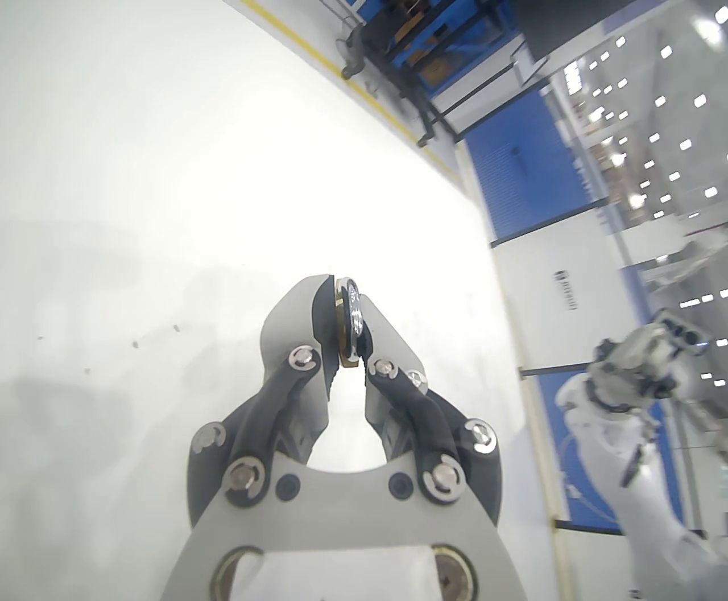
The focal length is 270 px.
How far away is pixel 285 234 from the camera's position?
0.821ft

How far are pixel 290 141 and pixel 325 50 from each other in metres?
2.09

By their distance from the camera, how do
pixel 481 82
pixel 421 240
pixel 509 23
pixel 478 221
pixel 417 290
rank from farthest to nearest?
pixel 481 82, pixel 509 23, pixel 478 221, pixel 421 240, pixel 417 290

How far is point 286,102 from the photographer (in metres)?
0.30

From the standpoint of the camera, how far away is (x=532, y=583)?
6.402 ft

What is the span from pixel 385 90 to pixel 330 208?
2.55m

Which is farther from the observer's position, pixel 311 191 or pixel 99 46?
pixel 311 191

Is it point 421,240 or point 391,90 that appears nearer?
point 421,240

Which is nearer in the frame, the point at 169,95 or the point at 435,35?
the point at 169,95

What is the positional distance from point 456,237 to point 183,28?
53.4 cm

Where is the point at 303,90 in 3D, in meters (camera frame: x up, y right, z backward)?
(0.258, -0.061, -0.325)

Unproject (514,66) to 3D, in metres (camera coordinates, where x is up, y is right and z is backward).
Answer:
(1.952, 1.346, -2.122)

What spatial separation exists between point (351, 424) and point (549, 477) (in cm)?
339.1

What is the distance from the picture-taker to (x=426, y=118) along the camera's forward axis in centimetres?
232.4

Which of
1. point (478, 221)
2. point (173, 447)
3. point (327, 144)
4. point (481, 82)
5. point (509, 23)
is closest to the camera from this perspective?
point (173, 447)

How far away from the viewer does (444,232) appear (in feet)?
1.78

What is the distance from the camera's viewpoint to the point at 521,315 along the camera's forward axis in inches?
111.28

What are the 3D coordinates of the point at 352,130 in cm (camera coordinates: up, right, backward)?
(24.5, -0.1, -38.6)

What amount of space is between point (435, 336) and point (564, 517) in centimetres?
343.3

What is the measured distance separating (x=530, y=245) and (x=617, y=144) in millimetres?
1211

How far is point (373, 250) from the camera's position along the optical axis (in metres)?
0.35

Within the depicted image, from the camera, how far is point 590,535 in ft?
7.40

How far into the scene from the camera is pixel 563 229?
2.57 meters
